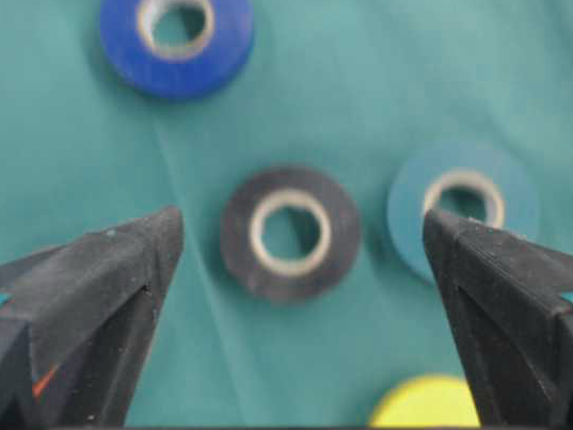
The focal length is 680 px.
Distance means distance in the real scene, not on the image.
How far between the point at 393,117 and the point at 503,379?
22.5 cm

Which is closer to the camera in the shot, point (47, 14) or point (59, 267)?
point (59, 267)

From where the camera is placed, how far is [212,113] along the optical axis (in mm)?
342

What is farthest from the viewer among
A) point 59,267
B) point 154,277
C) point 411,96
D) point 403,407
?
point 411,96

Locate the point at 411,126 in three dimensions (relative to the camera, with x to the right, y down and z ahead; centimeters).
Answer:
(6.2, -4.4, 33.7)

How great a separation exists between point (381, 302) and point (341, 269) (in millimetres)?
31

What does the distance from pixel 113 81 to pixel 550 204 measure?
0.744 feet

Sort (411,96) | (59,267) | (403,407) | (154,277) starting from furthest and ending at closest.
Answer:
1. (411,96)
2. (403,407)
3. (154,277)
4. (59,267)

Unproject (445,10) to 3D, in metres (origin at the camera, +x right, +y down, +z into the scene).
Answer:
(0.081, -0.104, 0.341)

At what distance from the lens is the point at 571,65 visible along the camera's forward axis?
1.101ft

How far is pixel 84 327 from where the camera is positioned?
0.11 m

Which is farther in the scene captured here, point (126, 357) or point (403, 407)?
point (403, 407)

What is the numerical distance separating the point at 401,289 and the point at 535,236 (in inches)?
2.66

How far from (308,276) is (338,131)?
76mm

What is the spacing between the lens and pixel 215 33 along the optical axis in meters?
0.33

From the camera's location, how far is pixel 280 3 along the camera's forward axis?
0.34 meters

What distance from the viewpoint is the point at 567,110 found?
33.4 cm

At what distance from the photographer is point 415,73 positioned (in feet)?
1.11

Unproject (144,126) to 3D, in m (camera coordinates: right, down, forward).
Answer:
(-0.072, -0.045, 0.343)

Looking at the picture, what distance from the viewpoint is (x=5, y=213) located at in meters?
0.34

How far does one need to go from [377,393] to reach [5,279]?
0.25 metres

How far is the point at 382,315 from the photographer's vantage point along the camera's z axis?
1.091ft

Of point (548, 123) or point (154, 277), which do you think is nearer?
point (154, 277)
